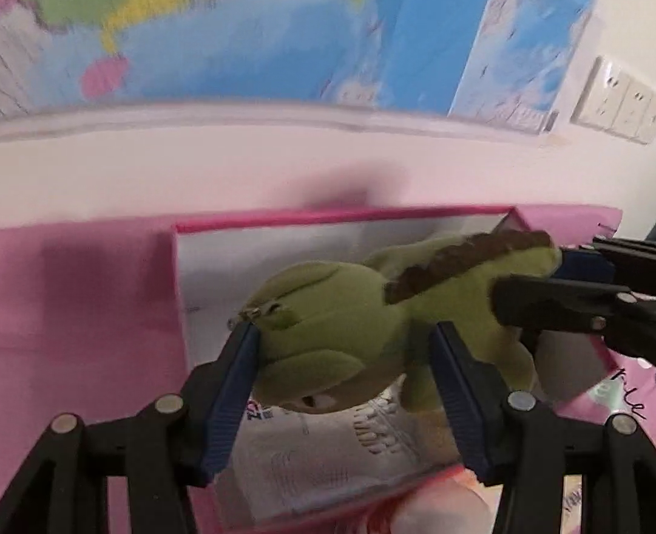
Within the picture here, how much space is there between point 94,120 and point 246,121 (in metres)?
0.114

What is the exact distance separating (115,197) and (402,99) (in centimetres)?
24.2

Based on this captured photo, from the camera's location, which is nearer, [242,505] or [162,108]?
[242,505]

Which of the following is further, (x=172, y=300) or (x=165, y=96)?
(x=172, y=300)

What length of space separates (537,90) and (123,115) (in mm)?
357

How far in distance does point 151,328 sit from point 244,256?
4.37 inches

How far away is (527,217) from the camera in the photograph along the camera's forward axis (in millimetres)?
398

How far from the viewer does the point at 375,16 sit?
0.694ft

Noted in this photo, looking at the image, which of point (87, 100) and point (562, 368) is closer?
point (87, 100)

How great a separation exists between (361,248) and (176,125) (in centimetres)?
16.1

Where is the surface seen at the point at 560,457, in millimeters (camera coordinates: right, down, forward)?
(45, 39, 57)

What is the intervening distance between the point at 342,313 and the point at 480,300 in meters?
0.054

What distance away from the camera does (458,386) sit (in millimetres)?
91

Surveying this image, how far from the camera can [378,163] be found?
310mm

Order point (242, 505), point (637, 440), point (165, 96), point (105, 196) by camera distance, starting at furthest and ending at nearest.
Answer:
point (105, 196)
point (165, 96)
point (242, 505)
point (637, 440)

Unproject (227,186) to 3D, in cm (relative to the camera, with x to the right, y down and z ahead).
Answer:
(-8.1, -6.4, 28.7)

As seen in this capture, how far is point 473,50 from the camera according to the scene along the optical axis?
24.6 cm

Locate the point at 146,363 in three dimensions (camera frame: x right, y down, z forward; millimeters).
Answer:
(-138, 75, 255)

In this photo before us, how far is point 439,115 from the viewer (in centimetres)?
28.6

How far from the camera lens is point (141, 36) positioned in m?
0.181

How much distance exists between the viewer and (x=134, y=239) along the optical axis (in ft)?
0.865

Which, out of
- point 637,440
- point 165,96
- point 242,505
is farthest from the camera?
point 165,96

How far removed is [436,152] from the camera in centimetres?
31.5
